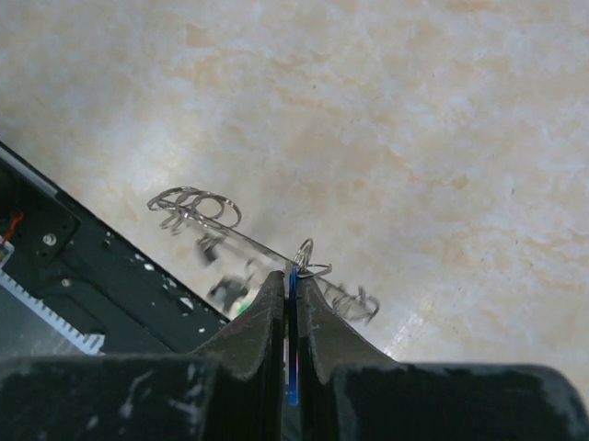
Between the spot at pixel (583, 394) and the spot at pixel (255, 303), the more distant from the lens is the spot at pixel (583, 394).
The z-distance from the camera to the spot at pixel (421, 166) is 44.0cm.
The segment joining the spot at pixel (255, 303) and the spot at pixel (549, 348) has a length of 43.4cm.
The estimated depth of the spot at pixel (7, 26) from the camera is 49.8cm.
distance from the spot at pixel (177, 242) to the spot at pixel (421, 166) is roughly 29.1cm
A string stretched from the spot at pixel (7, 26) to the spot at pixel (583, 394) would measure 79.4cm.
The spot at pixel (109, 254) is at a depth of 46.6cm.
